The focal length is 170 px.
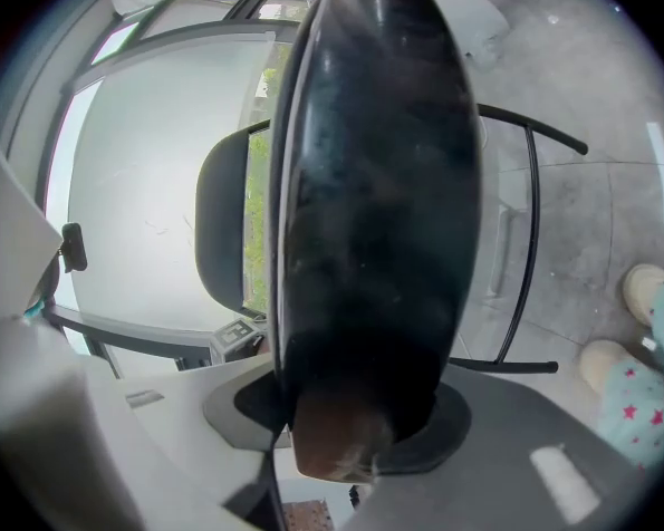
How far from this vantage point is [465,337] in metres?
0.44

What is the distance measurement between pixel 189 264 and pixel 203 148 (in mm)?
487

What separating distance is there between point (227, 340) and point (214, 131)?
0.81 meters

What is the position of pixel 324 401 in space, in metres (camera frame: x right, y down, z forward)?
(-0.004, 0.059, 0.062)

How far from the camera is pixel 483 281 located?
512 mm

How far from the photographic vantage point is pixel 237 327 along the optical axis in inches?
8.89

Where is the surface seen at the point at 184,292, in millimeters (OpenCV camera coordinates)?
(-648, 116, 610)

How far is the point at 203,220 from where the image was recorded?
0.847 feet

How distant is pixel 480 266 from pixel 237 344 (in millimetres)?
771

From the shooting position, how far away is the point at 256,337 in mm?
215

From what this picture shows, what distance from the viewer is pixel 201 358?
569mm

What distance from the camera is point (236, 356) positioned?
19.3 cm

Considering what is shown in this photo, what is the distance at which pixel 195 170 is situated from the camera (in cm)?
53.5

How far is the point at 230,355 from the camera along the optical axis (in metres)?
0.19

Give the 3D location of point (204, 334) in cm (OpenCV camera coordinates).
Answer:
(-60.3, 31.8, 66.3)
